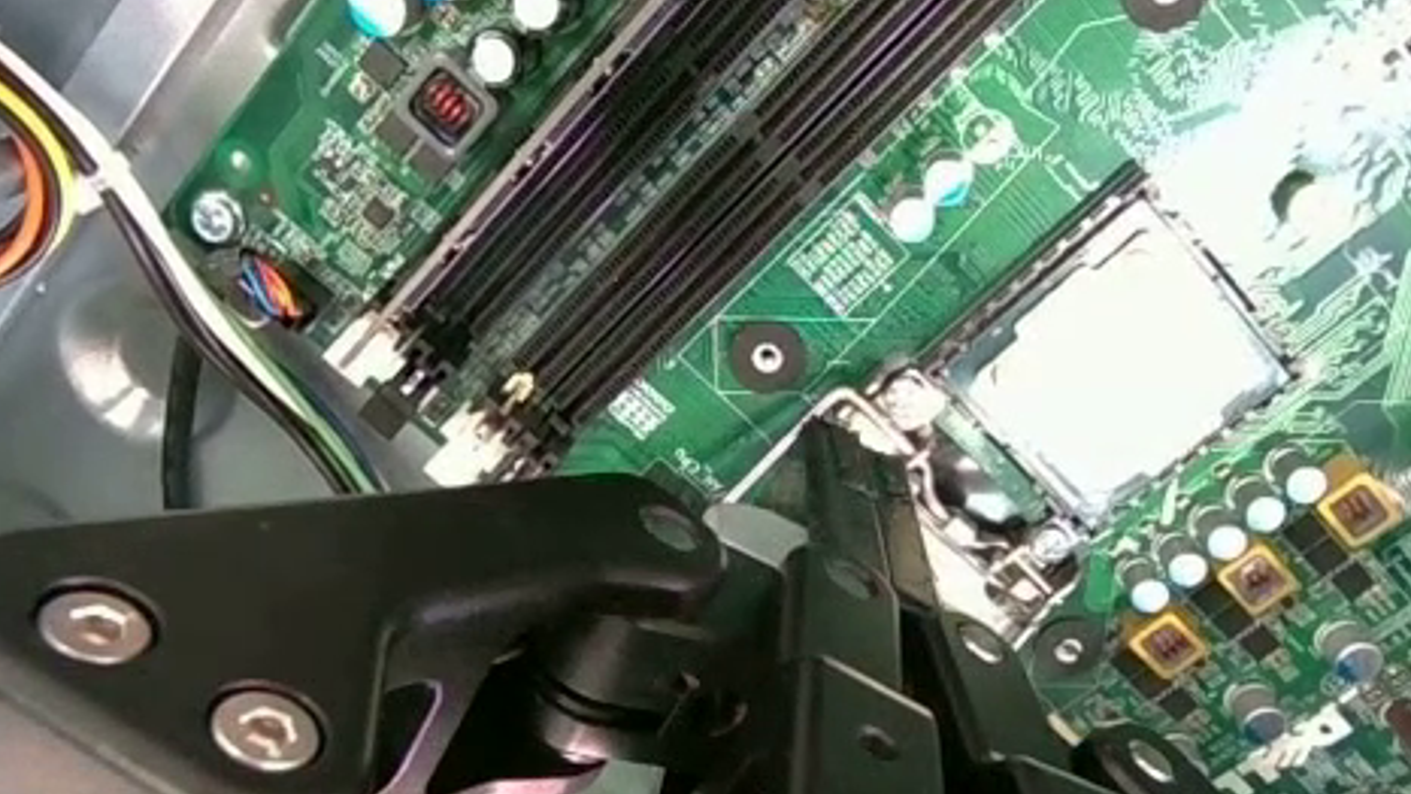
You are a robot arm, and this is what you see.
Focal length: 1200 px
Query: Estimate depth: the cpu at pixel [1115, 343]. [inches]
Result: 7.1 inches.
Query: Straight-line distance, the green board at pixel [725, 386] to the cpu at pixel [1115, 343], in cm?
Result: 6.0 centimetres.
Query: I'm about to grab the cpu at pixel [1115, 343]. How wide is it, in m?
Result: 0.038 metres.
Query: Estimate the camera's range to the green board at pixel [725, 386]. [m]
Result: 0.191 metres.
